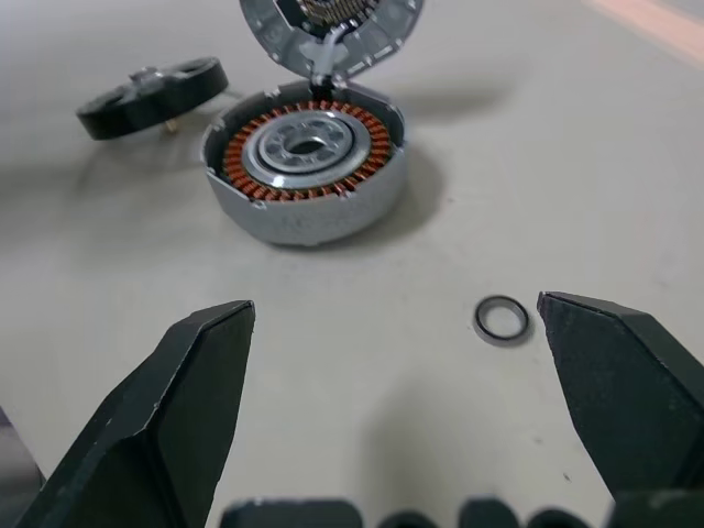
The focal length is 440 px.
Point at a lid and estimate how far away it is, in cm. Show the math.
Pixel: (336, 39)
Opposite edges: (257, 40), (405, 40)
Size in pixels = 405 - 257 = 148 px
True size: about 7.4 cm
Distance from the camera = focal length * true size / size in pixels = 440 * 7.4 / 148 = 22.0 cm
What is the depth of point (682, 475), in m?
0.062
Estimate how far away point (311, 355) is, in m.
0.157
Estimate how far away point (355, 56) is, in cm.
21.4
